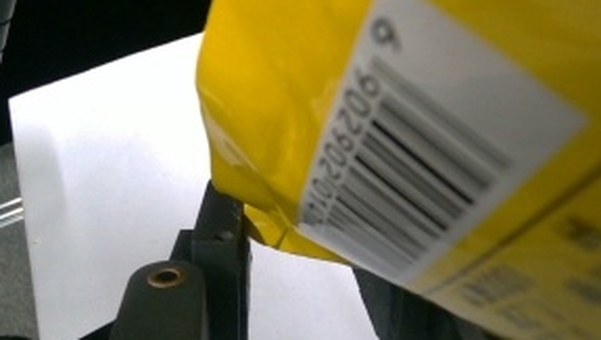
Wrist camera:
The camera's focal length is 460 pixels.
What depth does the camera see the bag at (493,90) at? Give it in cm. That's 5.0 cm.
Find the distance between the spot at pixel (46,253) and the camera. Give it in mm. That's 245 mm.
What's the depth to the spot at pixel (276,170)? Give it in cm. 7.2 cm, roughly.
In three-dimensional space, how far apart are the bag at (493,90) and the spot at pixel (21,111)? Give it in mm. 364 mm or so.
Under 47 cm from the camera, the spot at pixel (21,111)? yes
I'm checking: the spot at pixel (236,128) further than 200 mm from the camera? no
